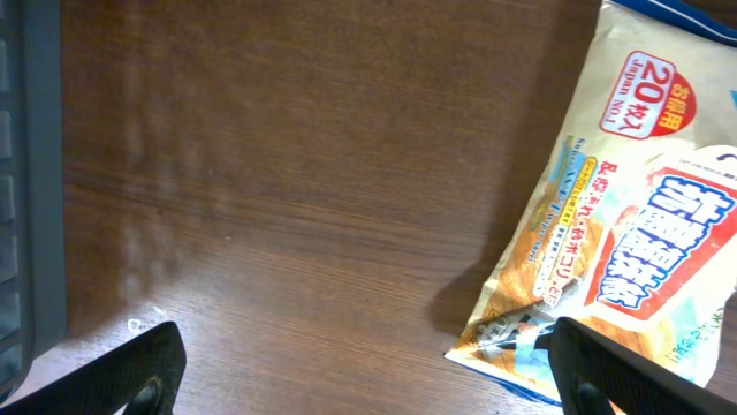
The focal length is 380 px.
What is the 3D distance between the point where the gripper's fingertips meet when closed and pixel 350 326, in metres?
0.171

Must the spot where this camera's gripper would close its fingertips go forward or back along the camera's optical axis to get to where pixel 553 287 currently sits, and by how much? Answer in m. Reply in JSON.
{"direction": "forward", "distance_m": 0.107}

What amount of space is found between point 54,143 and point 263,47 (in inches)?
6.24

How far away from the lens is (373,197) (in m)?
0.238

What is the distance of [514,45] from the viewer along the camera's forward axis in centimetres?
21.0

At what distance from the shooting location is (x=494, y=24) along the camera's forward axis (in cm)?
20.9

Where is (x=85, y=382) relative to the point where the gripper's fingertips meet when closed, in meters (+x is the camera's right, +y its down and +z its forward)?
(-0.048, -0.004, -0.031)

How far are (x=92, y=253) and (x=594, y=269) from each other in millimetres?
330

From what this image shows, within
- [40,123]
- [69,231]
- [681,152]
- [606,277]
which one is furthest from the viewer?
[69,231]

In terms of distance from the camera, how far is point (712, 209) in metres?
0.173

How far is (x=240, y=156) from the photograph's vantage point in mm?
243

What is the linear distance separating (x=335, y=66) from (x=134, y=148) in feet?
0.485

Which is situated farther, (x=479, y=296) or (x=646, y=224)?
(x=479, y=296)

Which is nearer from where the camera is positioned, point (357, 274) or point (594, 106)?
point (594, 106)

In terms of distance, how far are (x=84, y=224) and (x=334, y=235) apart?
0.183 m

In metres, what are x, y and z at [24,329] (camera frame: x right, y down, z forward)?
(-0.232, 0.081, 0.249)

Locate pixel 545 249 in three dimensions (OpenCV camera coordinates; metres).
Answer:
(0.094, 0.022, 0.200)

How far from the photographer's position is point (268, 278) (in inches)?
10.18

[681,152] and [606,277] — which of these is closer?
[681,152]

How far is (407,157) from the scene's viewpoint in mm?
230

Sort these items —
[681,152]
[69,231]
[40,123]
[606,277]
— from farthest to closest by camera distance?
[69,231] > [40,123] > [606,277] > [681,152]

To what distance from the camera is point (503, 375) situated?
8.73 inches

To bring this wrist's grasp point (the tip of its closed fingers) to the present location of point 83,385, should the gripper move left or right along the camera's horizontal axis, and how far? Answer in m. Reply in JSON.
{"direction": "left", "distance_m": 0.048}

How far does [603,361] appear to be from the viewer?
0.076m

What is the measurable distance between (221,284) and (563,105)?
0.817 feet

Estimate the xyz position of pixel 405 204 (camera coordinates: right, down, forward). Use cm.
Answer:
(2.3, -0.3, 23.6)

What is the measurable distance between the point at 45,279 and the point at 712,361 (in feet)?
1.376
